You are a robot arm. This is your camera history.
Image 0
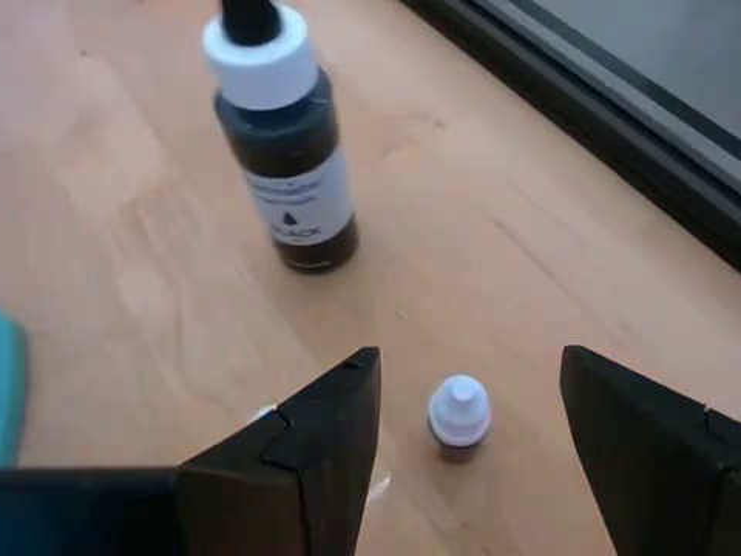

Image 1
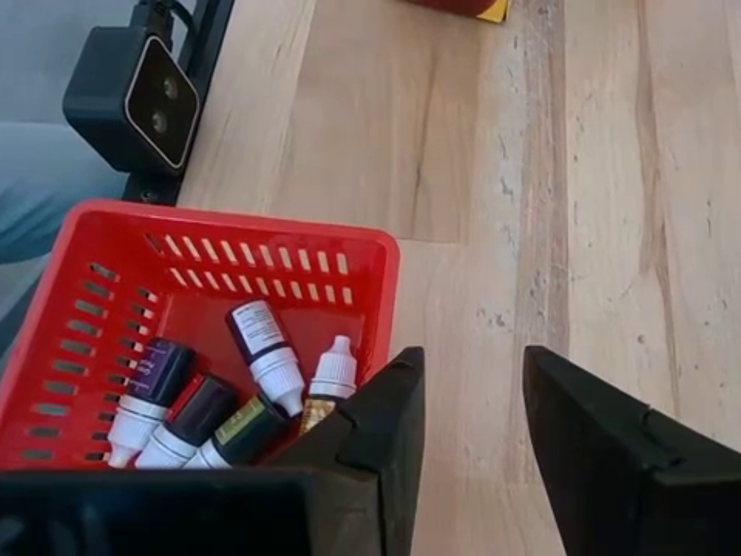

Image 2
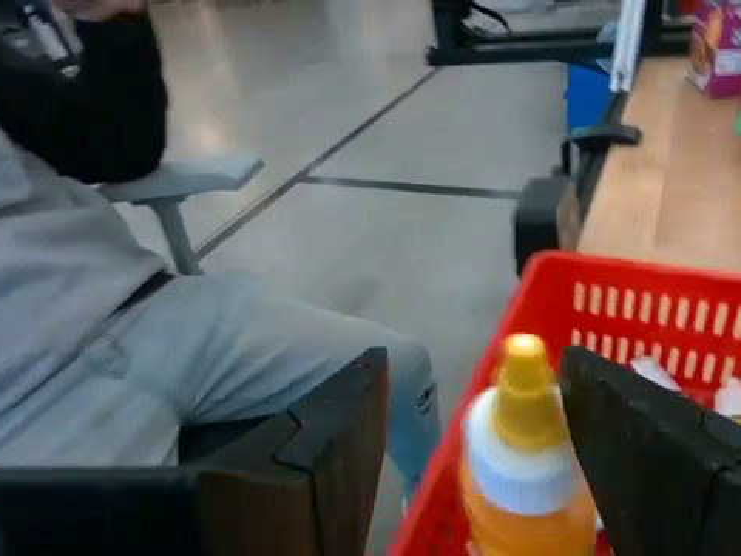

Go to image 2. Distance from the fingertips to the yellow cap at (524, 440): 2 centimetres.
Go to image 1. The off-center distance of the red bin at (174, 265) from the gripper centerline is 11 centimetres left.
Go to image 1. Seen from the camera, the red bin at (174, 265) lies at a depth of 19 centimetres.
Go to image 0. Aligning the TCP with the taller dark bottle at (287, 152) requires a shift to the left.
